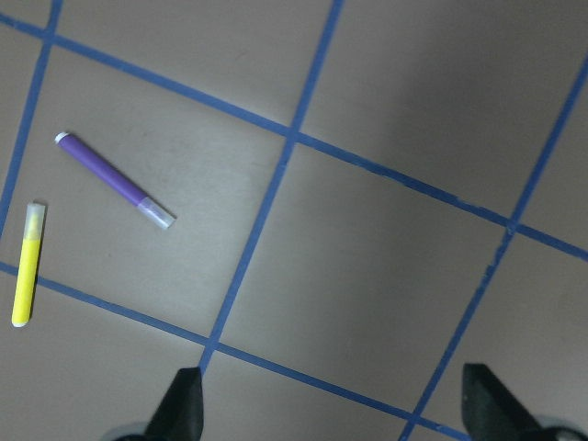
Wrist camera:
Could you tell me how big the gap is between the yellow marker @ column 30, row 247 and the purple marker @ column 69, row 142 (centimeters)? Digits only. 6.1
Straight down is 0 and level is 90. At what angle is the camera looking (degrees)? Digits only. 11
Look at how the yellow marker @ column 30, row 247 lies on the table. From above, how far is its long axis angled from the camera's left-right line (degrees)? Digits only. 76
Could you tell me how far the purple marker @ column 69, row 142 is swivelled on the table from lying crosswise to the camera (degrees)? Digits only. 42
